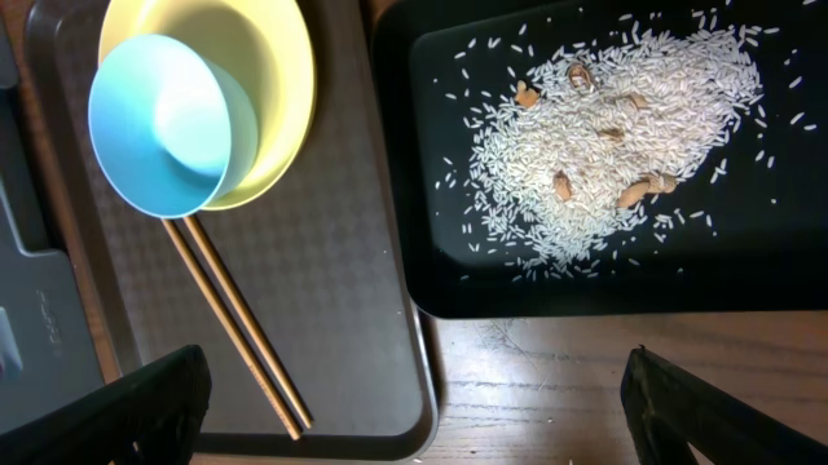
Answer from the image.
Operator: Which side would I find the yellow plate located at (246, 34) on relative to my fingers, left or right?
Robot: left
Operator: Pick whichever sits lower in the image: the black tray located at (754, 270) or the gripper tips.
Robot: the gripper tips
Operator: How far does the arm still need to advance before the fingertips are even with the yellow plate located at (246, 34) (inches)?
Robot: about 10.1 in
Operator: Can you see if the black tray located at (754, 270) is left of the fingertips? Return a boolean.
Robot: false
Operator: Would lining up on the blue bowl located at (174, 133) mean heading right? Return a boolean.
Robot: false
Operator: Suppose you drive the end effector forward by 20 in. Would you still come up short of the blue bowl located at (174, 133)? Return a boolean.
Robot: false
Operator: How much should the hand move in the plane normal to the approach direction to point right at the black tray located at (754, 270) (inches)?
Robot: right 7.8 in, then down 1.9 in
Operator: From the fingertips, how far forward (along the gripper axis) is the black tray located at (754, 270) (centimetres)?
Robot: about 13.7 cm
